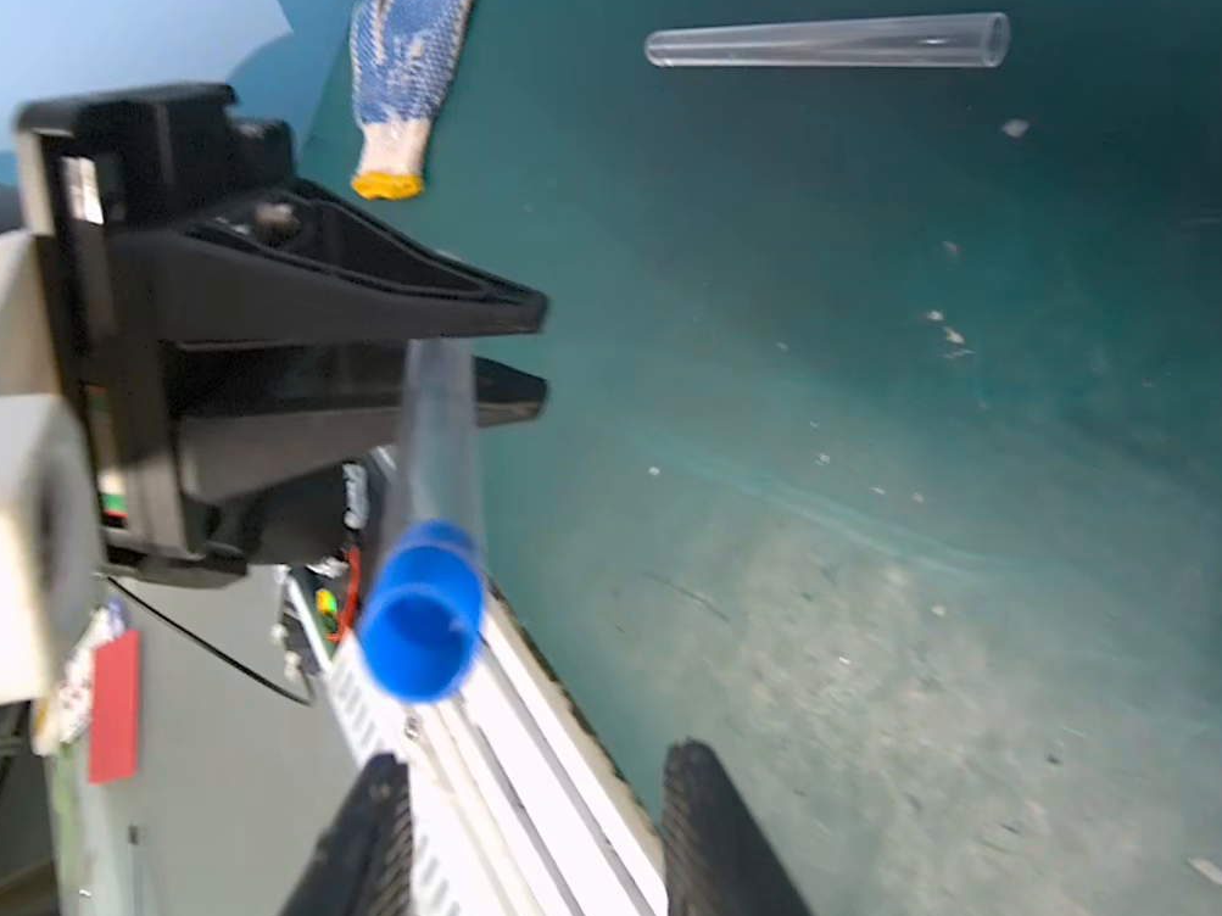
Input: Turn the image a quarter turn counterclockwise. Which of the blue stopper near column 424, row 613 or the dotted work glove would then be further left?
Output: The dotted work glove
Input: If a depth cutoff kept only the closer of the dotted work glove and the blue stopper, would the dotted work glove be cut out?
Output: Yes
Input: Sorting items by how far they are from the camera, closest first, does the blue stopper come after the dotted work glove?
Output: No
